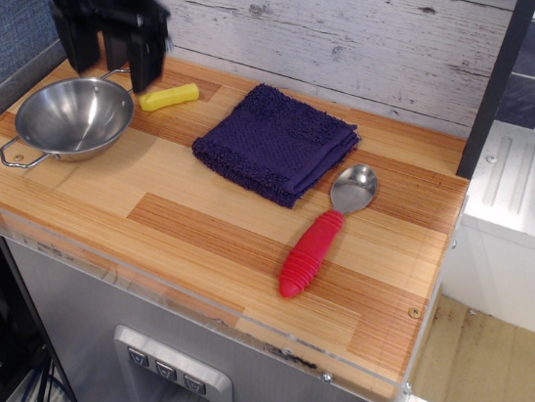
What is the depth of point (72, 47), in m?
0.437
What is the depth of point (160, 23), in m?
0.393
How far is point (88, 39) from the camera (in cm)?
44.9
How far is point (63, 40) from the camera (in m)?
0.436
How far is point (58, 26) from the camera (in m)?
0.430
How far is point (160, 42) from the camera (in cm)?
40.0
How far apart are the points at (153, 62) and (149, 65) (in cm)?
0.5
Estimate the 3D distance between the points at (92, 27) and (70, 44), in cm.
2.2
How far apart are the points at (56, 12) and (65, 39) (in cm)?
2.1
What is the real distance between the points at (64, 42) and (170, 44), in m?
0.086
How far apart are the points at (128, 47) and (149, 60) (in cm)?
1.7
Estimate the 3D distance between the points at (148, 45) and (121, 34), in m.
0.025
